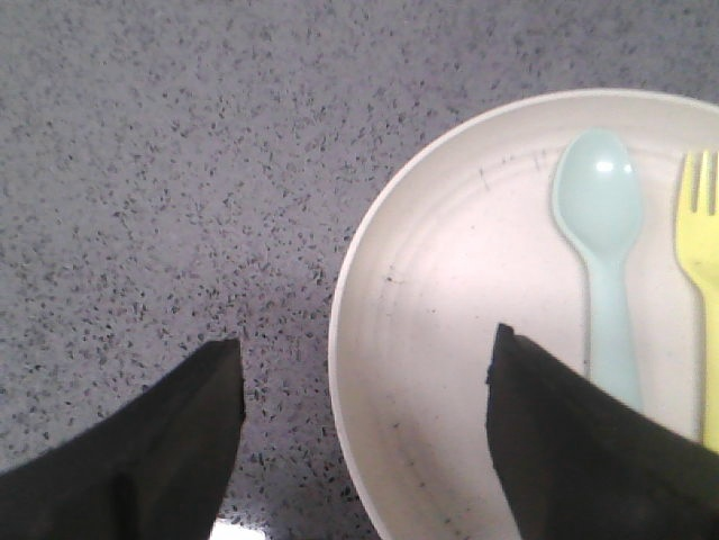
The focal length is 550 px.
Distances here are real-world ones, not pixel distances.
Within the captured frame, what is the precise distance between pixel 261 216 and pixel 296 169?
2.7 cm

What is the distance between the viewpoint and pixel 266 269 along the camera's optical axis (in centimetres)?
22.7

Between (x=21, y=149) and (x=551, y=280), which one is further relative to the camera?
(x=21, y=149)

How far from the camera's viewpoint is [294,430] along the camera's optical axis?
7.97 inches

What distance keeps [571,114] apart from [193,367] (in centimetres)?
18.1

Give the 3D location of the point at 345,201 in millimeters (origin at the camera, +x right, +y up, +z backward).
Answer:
(-6, 18, -237)

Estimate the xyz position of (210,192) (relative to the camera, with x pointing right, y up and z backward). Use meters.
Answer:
(-0.066, 0.023, -0.243)

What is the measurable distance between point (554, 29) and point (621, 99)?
6.6cm

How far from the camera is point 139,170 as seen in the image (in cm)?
25.1

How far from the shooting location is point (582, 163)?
220 millimetres

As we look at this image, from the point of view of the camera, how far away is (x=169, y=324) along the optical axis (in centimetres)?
22.1

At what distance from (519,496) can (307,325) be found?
12.9cm

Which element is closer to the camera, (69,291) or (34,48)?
(69,291)

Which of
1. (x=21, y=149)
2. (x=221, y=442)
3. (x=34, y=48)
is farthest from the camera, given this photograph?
(x=34, y=48)

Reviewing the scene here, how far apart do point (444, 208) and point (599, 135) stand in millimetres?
68

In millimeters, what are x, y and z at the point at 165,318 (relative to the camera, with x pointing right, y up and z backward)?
(-78, -30, -222)

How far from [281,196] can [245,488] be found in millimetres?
116

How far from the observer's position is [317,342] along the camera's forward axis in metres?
0.215

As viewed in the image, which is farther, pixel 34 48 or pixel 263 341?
pixel 34 48

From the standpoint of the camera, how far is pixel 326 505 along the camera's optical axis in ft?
0.630

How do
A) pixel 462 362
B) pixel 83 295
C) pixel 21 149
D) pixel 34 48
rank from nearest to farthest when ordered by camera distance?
1. pixel 462 362
2. pixel 83 295
3. pixel 21 149
4. pixel 34 48

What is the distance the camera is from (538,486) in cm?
9.2

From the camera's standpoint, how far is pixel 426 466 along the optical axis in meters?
0.191
